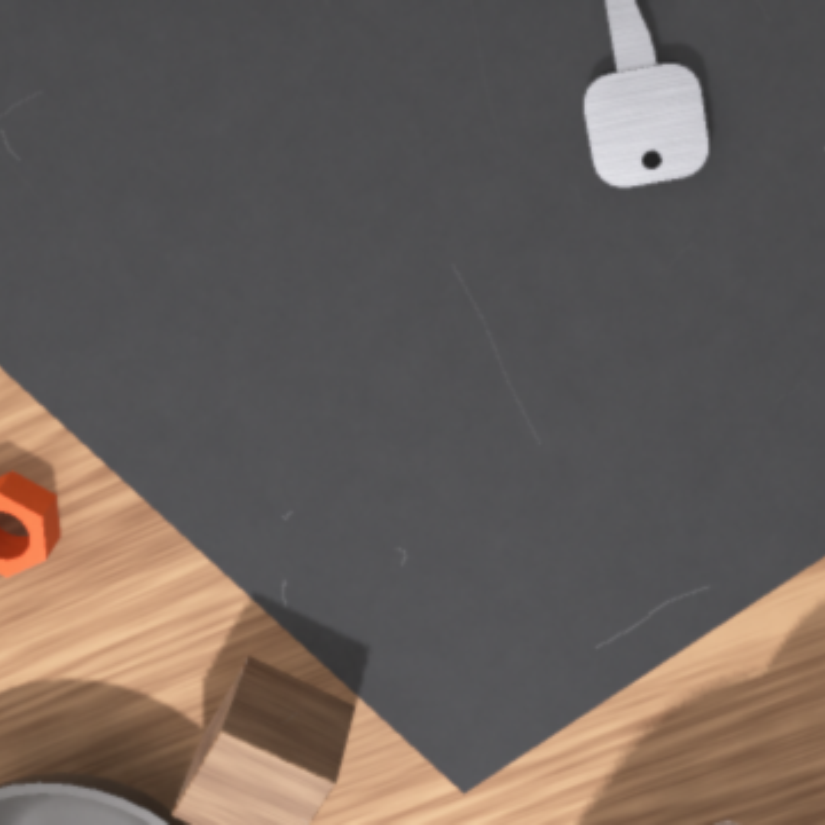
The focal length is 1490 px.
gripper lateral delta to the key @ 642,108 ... 2 centimetres right
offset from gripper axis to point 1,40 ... 11 centimetres left, 0 centimetres up
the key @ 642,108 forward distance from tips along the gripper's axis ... 20 centimetres
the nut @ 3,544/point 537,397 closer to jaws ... Point 537,397
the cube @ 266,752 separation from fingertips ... 24 centimetres
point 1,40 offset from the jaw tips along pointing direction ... 21 centimetres
